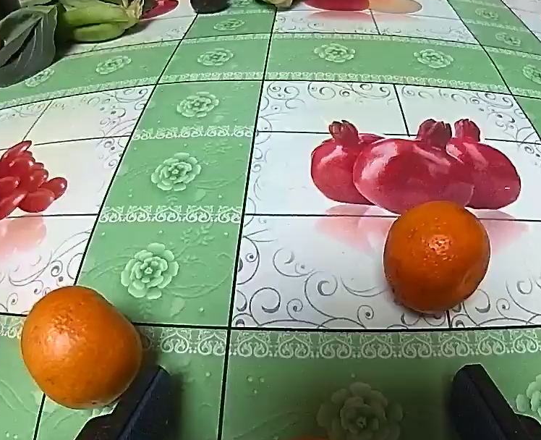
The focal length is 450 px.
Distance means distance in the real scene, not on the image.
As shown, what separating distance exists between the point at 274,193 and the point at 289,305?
0.164 ft

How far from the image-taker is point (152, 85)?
23.6 cm

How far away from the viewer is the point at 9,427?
0.113 meters

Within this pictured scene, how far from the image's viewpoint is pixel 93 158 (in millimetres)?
196

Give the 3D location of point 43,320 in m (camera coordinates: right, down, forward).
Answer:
(-0.059, 0.024, 0.103)

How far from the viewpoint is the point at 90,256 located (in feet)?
0.515

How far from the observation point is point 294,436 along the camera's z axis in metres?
0.109

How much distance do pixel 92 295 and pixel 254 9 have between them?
0.875 ft

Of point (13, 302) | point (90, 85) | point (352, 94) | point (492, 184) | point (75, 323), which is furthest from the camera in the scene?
point (90, 85)

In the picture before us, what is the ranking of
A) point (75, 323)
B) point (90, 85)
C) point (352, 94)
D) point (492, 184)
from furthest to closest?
point (90, 85)
point (352, 94)
point (492, 184)
point (75, 323)

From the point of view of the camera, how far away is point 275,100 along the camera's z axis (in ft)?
0.705

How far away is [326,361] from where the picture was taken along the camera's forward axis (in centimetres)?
12.4

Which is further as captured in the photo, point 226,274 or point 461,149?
point 461,149

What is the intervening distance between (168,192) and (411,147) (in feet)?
0.341

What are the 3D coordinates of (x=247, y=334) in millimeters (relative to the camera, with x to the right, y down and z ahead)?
(-7, 35, 132)

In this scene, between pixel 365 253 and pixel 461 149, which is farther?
pixel 461 149

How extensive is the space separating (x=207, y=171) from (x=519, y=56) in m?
0.219

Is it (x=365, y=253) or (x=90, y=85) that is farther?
(x=90, y=85)

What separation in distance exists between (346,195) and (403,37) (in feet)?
0.503

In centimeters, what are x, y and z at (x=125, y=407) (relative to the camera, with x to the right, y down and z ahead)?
(-3.4, 4.2, 9.3)

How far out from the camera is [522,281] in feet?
0.444

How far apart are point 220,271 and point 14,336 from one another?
0.079 metres

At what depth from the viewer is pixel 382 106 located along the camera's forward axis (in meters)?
0.207
